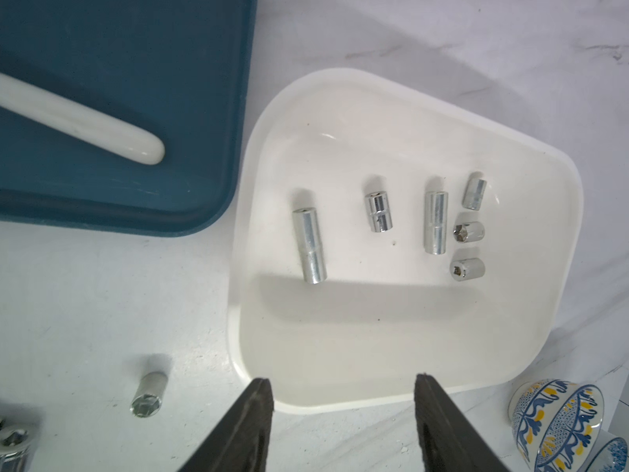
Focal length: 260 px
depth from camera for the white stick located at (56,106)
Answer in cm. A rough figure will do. 13 centimeters
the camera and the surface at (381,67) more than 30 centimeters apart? nope
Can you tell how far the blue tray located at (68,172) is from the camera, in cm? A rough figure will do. 14 centimeters
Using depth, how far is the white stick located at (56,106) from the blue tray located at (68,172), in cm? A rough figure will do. 3 centimeters
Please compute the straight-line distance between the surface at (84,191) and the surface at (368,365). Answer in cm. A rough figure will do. 19 centimeters
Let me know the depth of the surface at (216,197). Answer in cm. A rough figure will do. 16 centimeters
